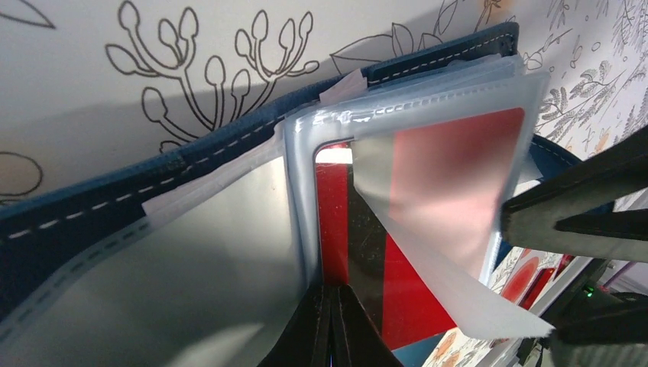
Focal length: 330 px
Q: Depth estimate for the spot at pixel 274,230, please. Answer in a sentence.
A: The camera is 7.3 cm from the spot at pixel 274,230.
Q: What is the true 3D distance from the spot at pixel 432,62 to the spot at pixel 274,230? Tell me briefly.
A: approx 5.6 cm
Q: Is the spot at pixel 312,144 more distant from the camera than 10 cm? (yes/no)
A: no
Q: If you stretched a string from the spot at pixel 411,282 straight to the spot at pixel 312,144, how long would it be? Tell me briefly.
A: 5.6 cm
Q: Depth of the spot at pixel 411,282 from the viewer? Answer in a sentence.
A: I'd estimate 9.7 cm.
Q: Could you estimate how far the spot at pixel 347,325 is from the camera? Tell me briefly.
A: Around 6.7 cm.
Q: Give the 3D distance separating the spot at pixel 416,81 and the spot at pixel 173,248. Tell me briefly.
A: Around 6.2 cm, point to point.
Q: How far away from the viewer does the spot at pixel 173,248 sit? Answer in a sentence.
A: It's about 6.1 cm away.
